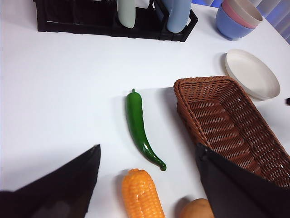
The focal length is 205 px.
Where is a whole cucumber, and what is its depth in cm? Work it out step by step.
Pixel: (139, 129)
Edge pixels: (128, 94), (152, 163)
Size in the image = √((152 − 128)² + (163 − 94)²) = 73 px
True size ≈ 14.0 cm
Depth = focal length × true size ÷ size in the image = 205 × 14.0 ÷ 73 = 39.3 cm
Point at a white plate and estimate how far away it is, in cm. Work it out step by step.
Pixel: (251, 74)
Edge pixels: (228, 51), (275, 97)
Size in the image = √((275 − 228)² + (97 − 51)²) = 66 px
True size ≈ 19.9 cm
Depth = focal length × true size ÷ size in the image = 205 × 19.9 ÷ 66 = 61.8 cm
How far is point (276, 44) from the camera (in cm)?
91.5
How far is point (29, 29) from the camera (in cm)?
44.1
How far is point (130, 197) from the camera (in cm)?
28.7
